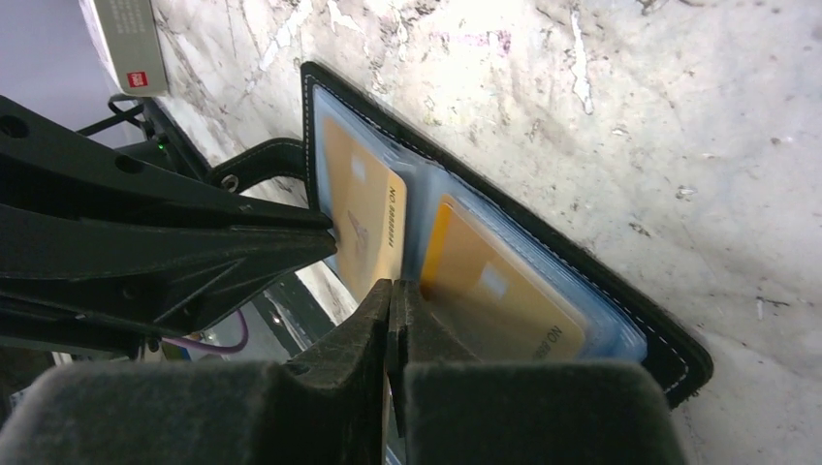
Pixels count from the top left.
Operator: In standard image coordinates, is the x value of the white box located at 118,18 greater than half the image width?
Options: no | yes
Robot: no
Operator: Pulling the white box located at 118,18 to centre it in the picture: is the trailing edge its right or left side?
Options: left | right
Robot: left
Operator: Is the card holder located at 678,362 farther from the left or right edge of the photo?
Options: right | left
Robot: left
